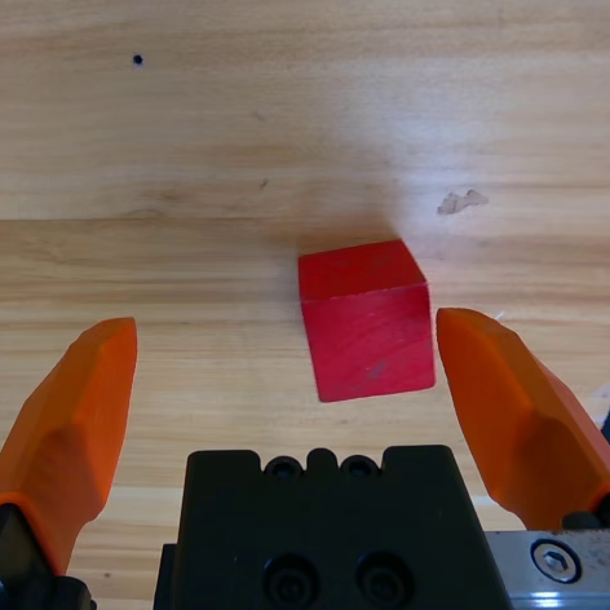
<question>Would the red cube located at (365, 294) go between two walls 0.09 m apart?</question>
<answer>Yes.</answer>
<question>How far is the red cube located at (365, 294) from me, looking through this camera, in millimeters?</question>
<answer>About 156 mm.</answer>
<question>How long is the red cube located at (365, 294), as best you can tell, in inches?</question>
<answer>About 2.1 in.</answer>
